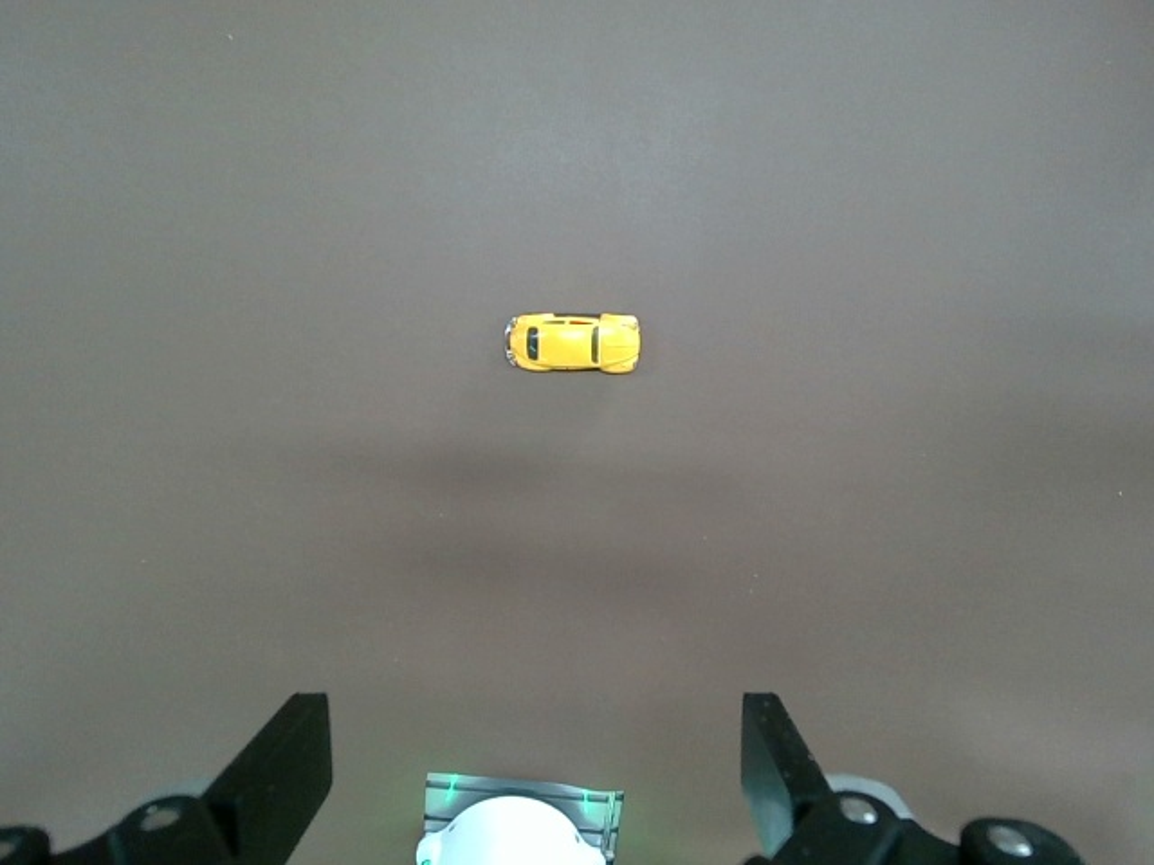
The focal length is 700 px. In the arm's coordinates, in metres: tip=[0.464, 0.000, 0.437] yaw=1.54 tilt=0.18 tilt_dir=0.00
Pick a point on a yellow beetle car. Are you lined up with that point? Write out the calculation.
Yellow beetle car: at (543, 341)
Where the gripper would land: (566, 377)
Offset right in the picture: about -0.017 m
Offset up in the picture: about 0.034 m
Picture right, in the arm's axes = (cos(yaw), sin(yaw)) = (cos(1.54), sin(1.54)) = (0.031, 1.000)
Picture up, in the arm's axes = (-sin(yaw), cos(yaw)) = (-1.000, 0.031)
Move = offset right * picture right + offset up * picture up = -0.017 * (0.031, 1.000) + 0.034 * (-1.000, 0.031) = (-0.035, -0.016) m
New position = tip + move = (0.464, 0.000) + (-0.035, -0.016) = (0.429, -0.016) m
Length of the move = sqrt((-0.035)^2 + (-0.016)^2) = 0.038 m
Lined up (within 0.02 m)? 0.038 >= 0.02, so no
